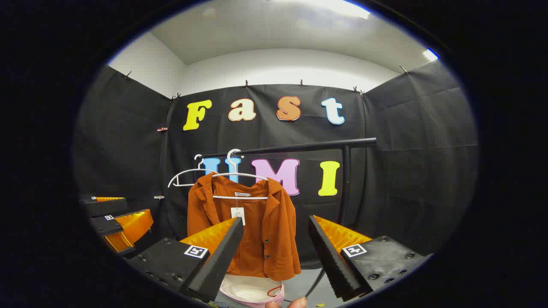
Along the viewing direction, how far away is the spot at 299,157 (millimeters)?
Maybe 1022 millimeters.
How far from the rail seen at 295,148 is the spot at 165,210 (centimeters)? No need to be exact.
Somewhere around 129 centimeters.
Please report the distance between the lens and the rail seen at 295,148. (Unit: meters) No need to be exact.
Depth: 0.32 meters.
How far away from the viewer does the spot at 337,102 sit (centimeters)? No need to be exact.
The spot at 337,102 sits about 109 centimeters away.
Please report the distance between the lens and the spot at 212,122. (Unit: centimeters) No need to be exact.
I'd say 105 centimeters.
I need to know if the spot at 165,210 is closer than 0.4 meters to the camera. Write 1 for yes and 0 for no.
0
